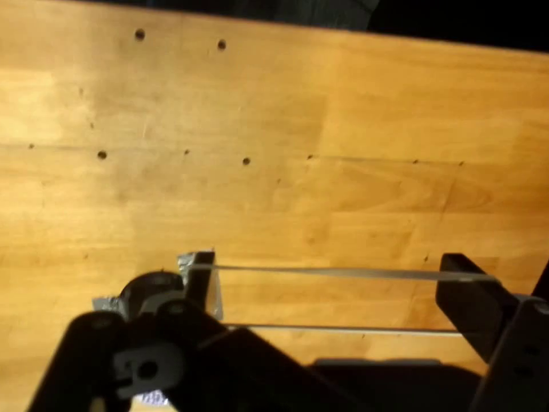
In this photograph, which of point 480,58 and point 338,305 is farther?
point 338,305

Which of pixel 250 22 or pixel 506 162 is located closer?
pixel 250 22

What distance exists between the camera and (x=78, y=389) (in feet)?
0.267

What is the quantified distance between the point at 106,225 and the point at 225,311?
0.205 metres

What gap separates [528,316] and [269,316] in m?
0.513

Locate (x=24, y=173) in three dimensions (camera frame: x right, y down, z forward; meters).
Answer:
(-0.262, -0.035, 0.425)

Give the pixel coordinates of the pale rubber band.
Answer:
(356, 273)

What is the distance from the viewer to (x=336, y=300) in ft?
2.037

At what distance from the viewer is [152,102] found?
424mm

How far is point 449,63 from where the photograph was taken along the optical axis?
1.586 ft

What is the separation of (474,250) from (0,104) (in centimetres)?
62.9

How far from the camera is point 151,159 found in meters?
0.452

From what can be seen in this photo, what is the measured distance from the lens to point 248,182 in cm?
49.3

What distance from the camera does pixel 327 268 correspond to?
23.03 inches

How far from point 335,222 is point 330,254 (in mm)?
51

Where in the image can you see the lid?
[154,398]

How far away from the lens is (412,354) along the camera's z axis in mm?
723

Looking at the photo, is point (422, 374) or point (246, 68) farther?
point (246, 68)

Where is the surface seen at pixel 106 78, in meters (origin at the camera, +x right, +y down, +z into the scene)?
(-0.165, -0.125, 0.402)
